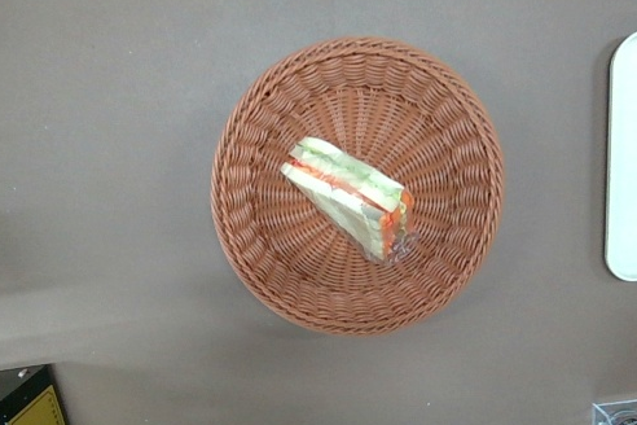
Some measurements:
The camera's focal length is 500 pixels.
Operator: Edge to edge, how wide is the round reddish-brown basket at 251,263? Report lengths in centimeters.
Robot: 29.0 cm
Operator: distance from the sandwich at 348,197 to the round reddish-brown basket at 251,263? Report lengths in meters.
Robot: 0.137 m
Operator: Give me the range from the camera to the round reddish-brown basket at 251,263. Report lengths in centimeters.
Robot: 52.8 cm
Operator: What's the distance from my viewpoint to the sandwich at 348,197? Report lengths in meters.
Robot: 0.449 m
